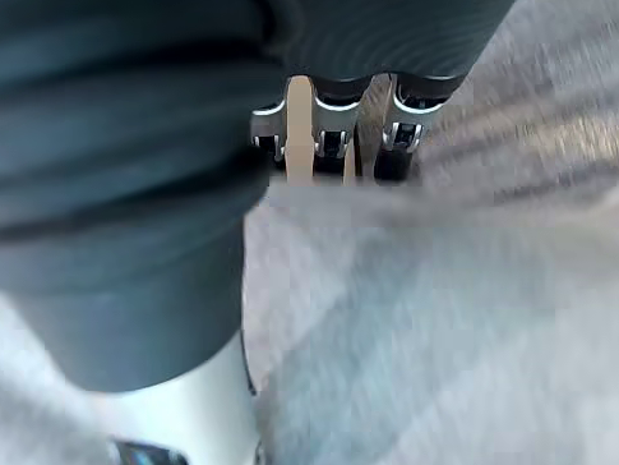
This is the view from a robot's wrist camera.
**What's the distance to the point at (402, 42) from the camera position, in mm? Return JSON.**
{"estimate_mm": 111}

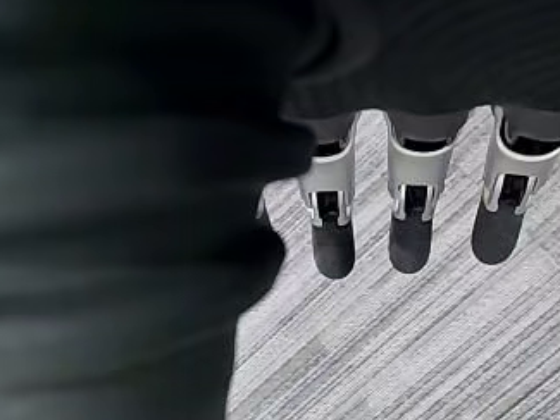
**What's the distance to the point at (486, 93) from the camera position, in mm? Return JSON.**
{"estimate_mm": 88}

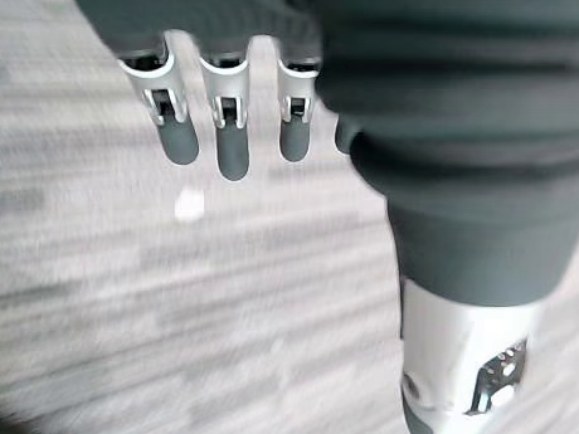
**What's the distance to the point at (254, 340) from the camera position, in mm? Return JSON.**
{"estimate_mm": 651}

